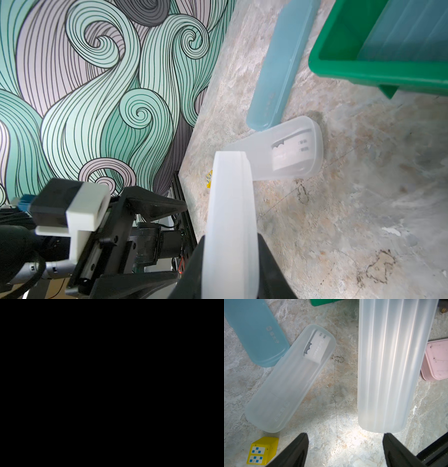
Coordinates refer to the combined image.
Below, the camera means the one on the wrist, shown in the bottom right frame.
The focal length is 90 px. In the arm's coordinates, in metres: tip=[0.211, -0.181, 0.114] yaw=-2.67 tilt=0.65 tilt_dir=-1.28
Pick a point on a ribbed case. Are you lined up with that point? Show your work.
Ribbed case: pixel (391, 364)
Where the gripper would land if it went straight down: (339, 417)
Gap right in the image ≈ 0.054 m
Gap up in the image ≈ 0.073 m
Image right, in the arm's axes = (cos(yaw), sin(yaw)) = (cos(-2.67), sin(-2.67)) = (-0.891, -0.454)
Image up, in the arm's axes = (-sin(yaw), cos(yaw)) = (0.454, -0.891)
Move = gap right × image right + gap up × image up = 0.054 × (-0.891, -0.454) + 0.073 × (0.454, -0.891) = (-0.015, -0.090) m
Goal = tip + move = (0.211, -0.181) + (-0.015, -0.090) = (0.196, -0.271) m
Distance to move = √((-0.015)² + (-0.090)²) = 0.091 m
Lined up (within 0.02 m)? 0.091 ≥ 0.02, so no
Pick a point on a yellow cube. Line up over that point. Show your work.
Yellow cube: pixel (262, 450)
Where the gripper would land if it went straight down: (339, 417)
Gap right in the image ≈ -0.127 m
Gap up in the image ≈ -0.040 m
Image right, in the arm's axes = (cos(yaw), sin(yaw)) = (cos(-2.67), sin(-2.67)) = (-0.891, -0.454)
Image up, in the arm's axes = (-sin(yaw), cos(yaw)) = (0.454, -0.891)
Move = gap right × image right + gap up × image up = -0.127 × (-0.891, -0.454) + (-0.040) × (0.454, -0.891) = (0.095, 0.093) m
Goal = tip + move = (0.211, -0.181) + (0.095, 0.093) = (0.306, -0.088) m
Distance to move = √(0.095² + 0.093²) = 0.133 m
Lined up before the move (within 0.02 m)? 0.133 ≥ 0.02, so no
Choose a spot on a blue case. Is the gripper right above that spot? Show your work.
Blue case: pixel (253, 327)
Where the gripper would land if it went straight down: (339, 417)
Gap right in the image ≈ -0.175 m
Gap up in the image ≈ 0.170 m
Image right, in the arm's axes = (cos(yaw), sin(yaw)) = (cos(-2.67), sin(-2.67)) = (-0.891, -0.454)
Image up, in the arm's axes = (-sin(yaw), cos(yaw)) = (0.454, -0.891)
Move = gap right × image right + gap up × image up = -0.175 × (-0.891, -0.454) + 0.170 × (0.454, -0.891) = (0.233, -0.072) m
Goal = tip + move = (0.211, -0.181) + (0.233, -0.072) = (0.444, -0.253) m
Distance to move = √(0.233² + (-0.072)²) = 0.244 m
Lined up (within 0.02 m)? 0.244 ≥ 0.02, so no
